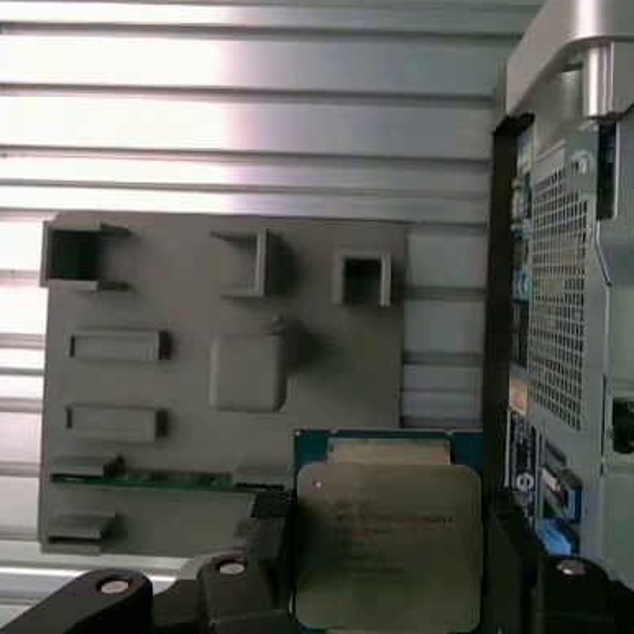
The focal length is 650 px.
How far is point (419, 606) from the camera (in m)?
0.147
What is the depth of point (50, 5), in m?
0.414
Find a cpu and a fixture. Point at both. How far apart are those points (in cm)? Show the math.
Cpu: pixel (390, 516), depth: about 14.9 cm
Fixture: pixel (220, 368), depth: about 25.7 cm
Difference across the image: about 6.2 cm
Depth difference = 25.7 - 14.9 = 10.8 cm
Straight-line distance = sqrt(difference across the image^2 + depth difference^2) = sqrt(6.2^2 + 10.8^2) = 12.5 cm
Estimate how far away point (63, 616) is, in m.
0.093
